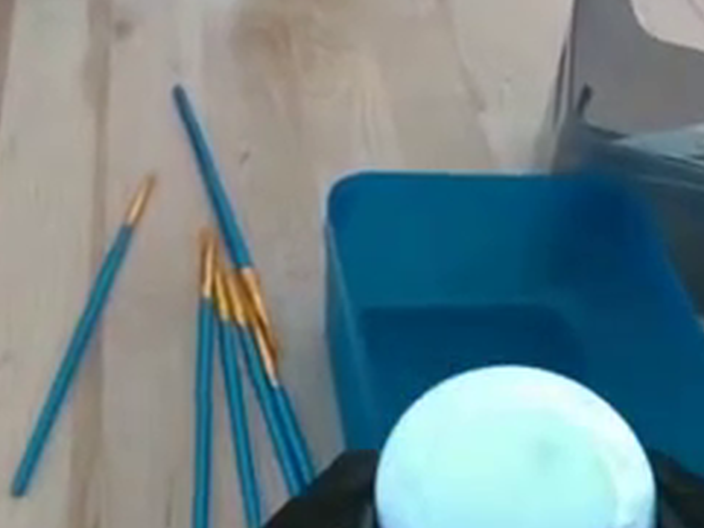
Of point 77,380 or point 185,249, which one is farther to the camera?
point 185,249

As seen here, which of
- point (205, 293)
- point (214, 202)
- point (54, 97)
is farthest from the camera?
point (54, 97)

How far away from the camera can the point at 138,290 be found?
1.268 ft

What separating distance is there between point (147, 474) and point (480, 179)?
16.7 cm

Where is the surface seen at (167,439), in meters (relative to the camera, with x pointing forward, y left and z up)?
(0.341, 0.066, -0.064)

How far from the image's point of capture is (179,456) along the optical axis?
13.25 inches

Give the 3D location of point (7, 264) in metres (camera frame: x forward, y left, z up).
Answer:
(0.386, 0.138, -0.001)

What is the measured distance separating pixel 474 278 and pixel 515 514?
32.0 centimetres

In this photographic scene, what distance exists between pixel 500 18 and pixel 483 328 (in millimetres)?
248

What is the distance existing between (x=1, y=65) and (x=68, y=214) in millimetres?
109

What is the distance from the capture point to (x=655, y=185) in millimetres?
381

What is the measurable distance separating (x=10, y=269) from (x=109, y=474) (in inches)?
4.10

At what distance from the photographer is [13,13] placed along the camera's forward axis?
50.2 centimetres

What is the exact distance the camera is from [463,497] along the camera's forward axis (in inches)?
3.40

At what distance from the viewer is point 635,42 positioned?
0.472 m

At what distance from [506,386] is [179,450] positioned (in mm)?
264

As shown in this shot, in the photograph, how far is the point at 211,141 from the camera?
45.7cm

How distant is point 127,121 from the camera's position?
18.02 inches

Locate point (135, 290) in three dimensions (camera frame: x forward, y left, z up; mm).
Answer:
(386, 87, -11)

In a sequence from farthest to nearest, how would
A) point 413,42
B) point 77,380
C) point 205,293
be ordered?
point 413,42, point 205,293, point 77,380

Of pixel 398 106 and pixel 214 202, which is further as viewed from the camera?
pixel 398 106

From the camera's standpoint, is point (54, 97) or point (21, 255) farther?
point (54, 97)

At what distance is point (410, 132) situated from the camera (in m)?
0.485
